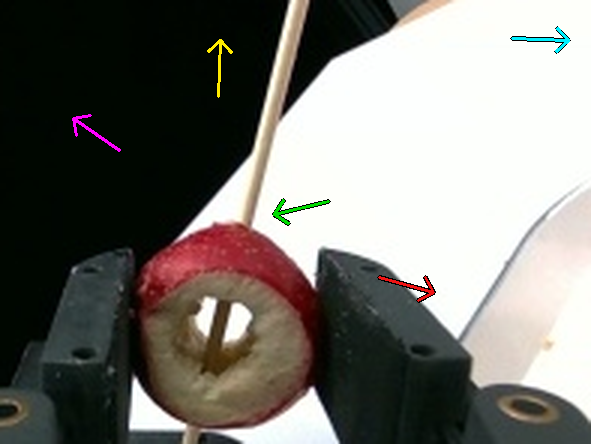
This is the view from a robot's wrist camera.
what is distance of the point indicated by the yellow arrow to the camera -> 151.0 centimetres
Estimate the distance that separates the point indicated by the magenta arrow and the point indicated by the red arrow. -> 118.4 centimetres
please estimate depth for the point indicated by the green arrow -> 41.1 centimetres
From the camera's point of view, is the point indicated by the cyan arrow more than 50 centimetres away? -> No
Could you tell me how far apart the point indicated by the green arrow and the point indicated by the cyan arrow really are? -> 17.6 centimetres
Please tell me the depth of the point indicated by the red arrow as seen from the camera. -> 23.7 centimetres
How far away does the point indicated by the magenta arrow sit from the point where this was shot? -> 128.6 centimetres
